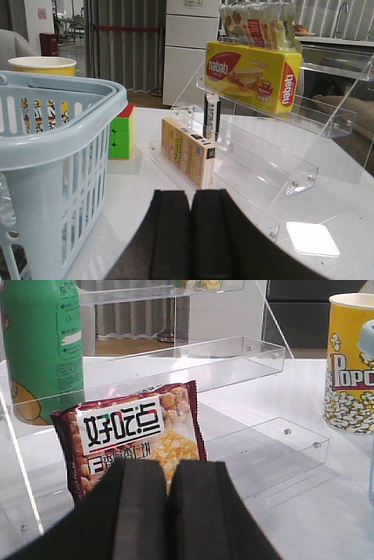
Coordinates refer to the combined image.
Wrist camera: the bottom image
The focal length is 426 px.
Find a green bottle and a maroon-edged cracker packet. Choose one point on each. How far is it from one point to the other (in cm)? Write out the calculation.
Green bottle: pixel (44, 308), depth: about 34.6 cm
Maroon-edged cracker packet: pixel (130, 440), depth: about 37.0 cm
Gap across the image: about 12.8 cm
Depth gap = 37.0 - 34.6 = 2.4 cm
Straight-line distance = sqrt(gap across the image^2 + depth gap^2) = sqrt(12.8^2 + 2.4^2) = 13.0 cm
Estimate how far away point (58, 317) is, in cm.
35.3
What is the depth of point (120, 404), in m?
0.367
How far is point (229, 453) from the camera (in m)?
0.544
